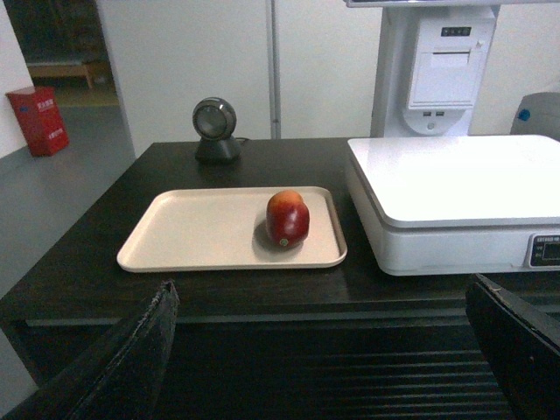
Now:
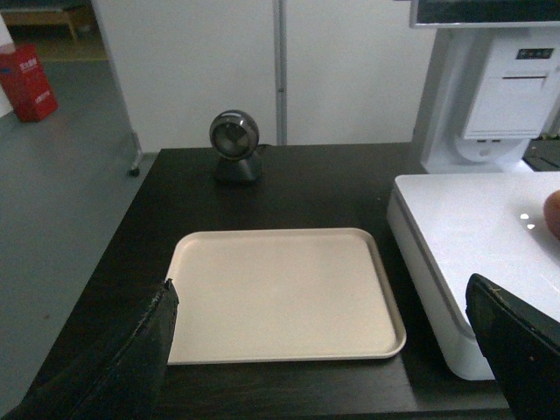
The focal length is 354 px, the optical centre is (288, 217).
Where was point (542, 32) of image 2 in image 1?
[459, 14]
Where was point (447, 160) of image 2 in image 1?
[399, 134]
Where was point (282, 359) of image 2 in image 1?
[235, 267]
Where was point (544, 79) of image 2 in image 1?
[468, 54]
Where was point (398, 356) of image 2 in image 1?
[340, 267]
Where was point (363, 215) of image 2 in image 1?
[325, 181]
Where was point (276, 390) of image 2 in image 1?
[227, 289]
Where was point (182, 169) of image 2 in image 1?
[169, 154]
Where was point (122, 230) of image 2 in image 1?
[110, 192]
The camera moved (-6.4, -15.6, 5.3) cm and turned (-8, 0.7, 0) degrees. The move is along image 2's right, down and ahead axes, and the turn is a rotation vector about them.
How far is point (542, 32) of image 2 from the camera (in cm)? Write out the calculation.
In image 1: (459, 14)
Lens distortion: small
Corrected for the turn = (459, 14) rotated by (8, -0.7, 0) degrees = (470, -56)
Parallax in y = -56 - 32 = -88 px
Pixels from centre = -56 - 217 = -273 px
Depth = (focal length × move down - pixels from centre × move ahead) / parallax = (354 × (-15.6) - (-273) × 5.3) / (-88) = (-5522.4 - (-1446.9)) / (-88) = -4075.5 / (-88) = 46.3 cm
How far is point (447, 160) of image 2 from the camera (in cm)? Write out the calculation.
In image 1: (399, 134)
Lens distortion: small
Corrected for the turn = (399, 134) rotated by (8, -0.7, 0) degrees = (399, 80)
Parallax in y = 80 - 160 = -80 px
Pixels from centre = 80 - 217 = -137 px
Depth = (focal length × move down - pixels from centre × move ahead) / parallax = (354 × (-15.6) - (-137) × 5.3) / (-80) = (-5522.4 - (-726.1)) / (-80) = -4796.3 / (-80) = 60.0 cm
